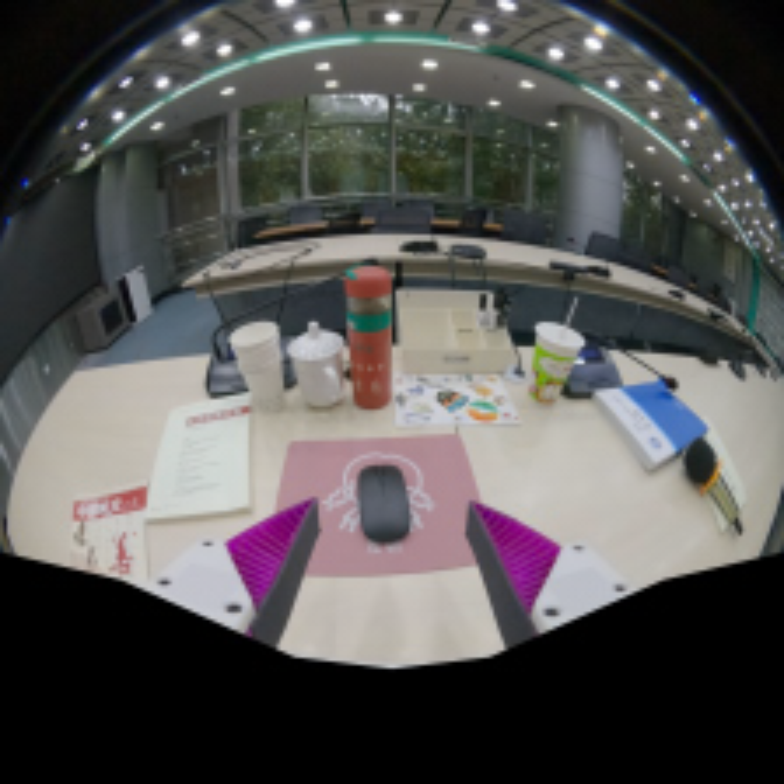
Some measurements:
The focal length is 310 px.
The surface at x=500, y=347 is 55 millimetres above the table.
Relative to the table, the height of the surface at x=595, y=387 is 19 millimetres.
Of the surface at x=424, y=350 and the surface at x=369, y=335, the surface at x=369, y=335 is higher.
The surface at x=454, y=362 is 27 millimetres above the table.
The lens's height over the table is 332 millimetres.
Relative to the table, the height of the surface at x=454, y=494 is 0 millimetres.
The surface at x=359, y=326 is 150 millimetres above the table.
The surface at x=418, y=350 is 54 millimetres above the table.
